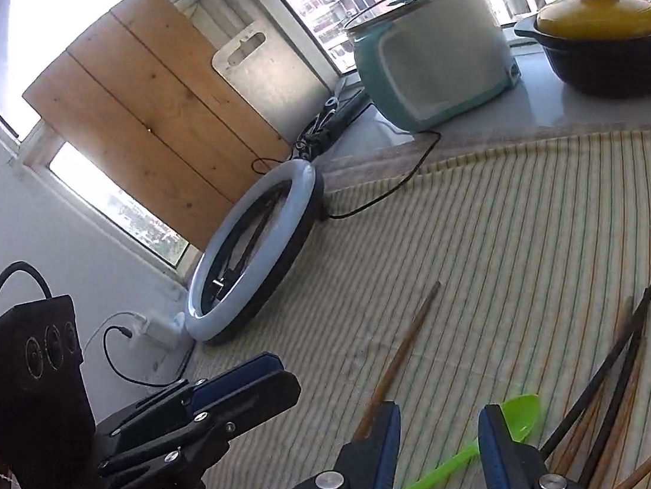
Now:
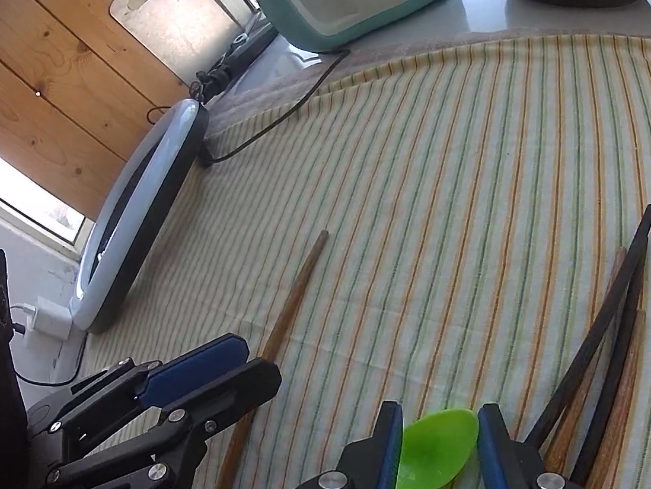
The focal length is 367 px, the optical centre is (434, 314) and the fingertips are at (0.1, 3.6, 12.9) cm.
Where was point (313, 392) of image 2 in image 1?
[429, 389]
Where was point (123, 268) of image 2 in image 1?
[256, 294]
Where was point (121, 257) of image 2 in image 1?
[256, 286]
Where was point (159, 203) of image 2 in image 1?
[292, 247]
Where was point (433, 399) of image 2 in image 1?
[513, 391]
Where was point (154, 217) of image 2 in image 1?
[287, 257]
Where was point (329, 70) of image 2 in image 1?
[427, 153]
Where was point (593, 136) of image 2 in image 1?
[621, 218]
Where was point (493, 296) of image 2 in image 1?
[552, 328]
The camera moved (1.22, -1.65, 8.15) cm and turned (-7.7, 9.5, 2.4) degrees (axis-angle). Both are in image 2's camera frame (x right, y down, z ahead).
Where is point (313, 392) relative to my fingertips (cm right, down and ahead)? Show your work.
Match in image 1: (429, 389)
Lens distortion: too large to triangulate
Depth ≈ 15.0 cm
Right of the camera ≈ -5.2 cm
Down from the camera ≈ 3.4 cm
From the fingertips = (right, down, depth) − fingertips = (-5.2, 3.4, 15.0) − (0.1, 3.6, 12.9) = (-5.3, -0.2, 2.1) cm
Between the fingers? no
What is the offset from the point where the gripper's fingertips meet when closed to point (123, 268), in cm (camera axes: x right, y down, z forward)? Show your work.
Match in image 1: (256, 294)
Lens distortion: too large to triangulate
Depth ≈ 19.7 cm
Right of the camera ≈ -23.1 cm
Down from the camera ≈ -3.4 cm
From the fingertips = (right, down, depth) − fingertips = (-23.1, -3.4, 19.7) − (0.1, 3.6, 12.9) = (-23.2, -7.0, 6.8) cm
Between the fingers? no
